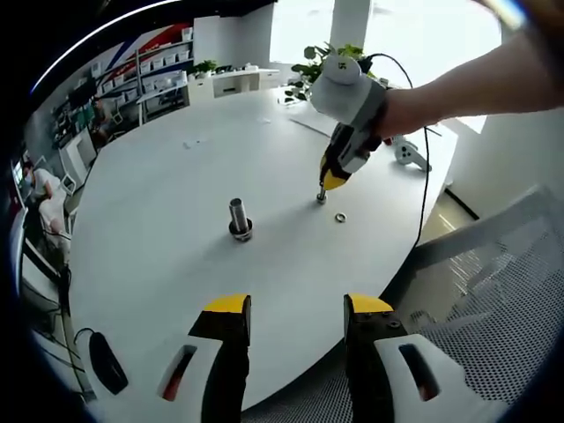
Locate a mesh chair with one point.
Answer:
[494, 292]

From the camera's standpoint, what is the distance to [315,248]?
277mm

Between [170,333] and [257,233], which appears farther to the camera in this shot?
[257,233]

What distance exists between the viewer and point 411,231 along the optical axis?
310mm

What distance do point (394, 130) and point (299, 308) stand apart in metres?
0.250

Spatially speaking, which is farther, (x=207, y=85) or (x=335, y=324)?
(x=207, y=85)

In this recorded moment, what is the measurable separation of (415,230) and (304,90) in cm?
79.0

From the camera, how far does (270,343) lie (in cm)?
18.2

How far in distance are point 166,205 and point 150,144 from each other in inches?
16.20

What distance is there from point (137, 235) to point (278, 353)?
31.6 centimetres

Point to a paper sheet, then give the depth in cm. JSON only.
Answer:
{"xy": [308, 129], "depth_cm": 57.3}

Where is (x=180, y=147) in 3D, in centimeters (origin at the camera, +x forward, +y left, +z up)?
(47.3, 35.2, 20.7)

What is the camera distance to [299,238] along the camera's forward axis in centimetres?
28.7

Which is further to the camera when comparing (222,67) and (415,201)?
(222,67)

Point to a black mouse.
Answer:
[106, 367]

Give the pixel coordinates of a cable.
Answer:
(426, 176)

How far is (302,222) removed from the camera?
0.309 metres

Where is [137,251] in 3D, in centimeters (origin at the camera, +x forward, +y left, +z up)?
(23.8, 27.4, -6.5)

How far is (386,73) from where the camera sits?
5.953ft

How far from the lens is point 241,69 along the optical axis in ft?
9.552

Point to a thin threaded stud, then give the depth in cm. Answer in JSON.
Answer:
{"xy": [320, 196], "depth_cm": 33.4}

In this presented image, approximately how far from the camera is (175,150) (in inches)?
18.23

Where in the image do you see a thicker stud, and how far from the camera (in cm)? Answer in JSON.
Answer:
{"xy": [238, 218], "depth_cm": 24.5}
